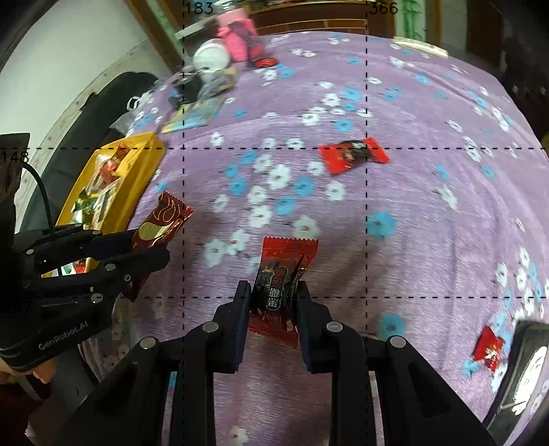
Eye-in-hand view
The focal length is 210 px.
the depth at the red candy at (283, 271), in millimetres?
Roughly 118 mm.
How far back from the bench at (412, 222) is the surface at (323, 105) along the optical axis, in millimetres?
Roughly 87 mm.
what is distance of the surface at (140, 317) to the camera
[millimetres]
Roughly 182 mm.
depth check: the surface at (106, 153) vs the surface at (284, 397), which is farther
The surface at (106, 153).
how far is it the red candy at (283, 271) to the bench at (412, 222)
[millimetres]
Roughly 120 mm.
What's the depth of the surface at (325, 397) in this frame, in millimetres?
Roughly 115 mm.
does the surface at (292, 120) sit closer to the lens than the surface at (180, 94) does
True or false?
True.
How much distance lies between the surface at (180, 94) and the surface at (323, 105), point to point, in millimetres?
Roughly 278 mm.
